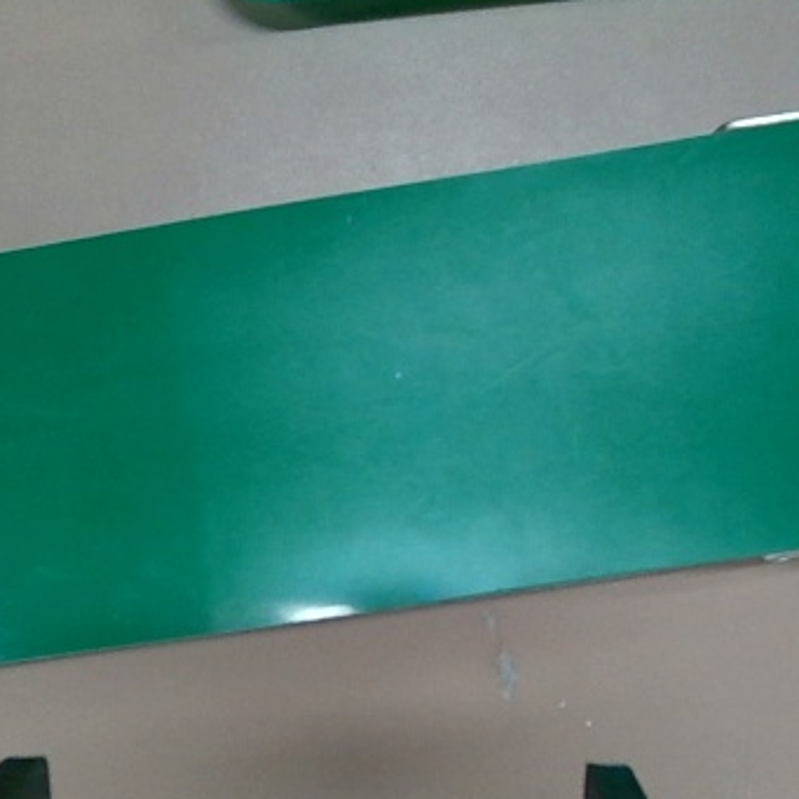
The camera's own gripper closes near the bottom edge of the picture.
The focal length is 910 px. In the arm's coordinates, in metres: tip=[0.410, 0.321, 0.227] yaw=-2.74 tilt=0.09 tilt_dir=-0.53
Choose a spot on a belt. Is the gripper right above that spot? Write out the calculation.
Belt: pixel (333, 432)
Spot straight below the gripper: (375, 605)
Gap right in the image: about -0.014 m
Gap up in the image: about 0.061 m
Image right, in the arm's axes = (cos(yaw), sin(yaw)) = (cos(-2.74), sin(-2.74)) = (-0.920, -0.391)
Image up, in the arm's axes = (-sin(yaw), cos(yaw)) = (0.391, -0.920)
Move = gap right * image right + gap up * image up = -0.014 * (-0.920, -0.391) + 0.061 * (0.391, -0.920) = (0.037, -0.051) m
Target = tip + move = (0.410, 0.321) + (0.037, -0.051) = (0.447, 0.270) m
Distance to move = sqrt(0.037^2 + (-0.051)^2) = 0.063 m
Lined up (within 0.02 m)? 0.063 >= 0.02, so no
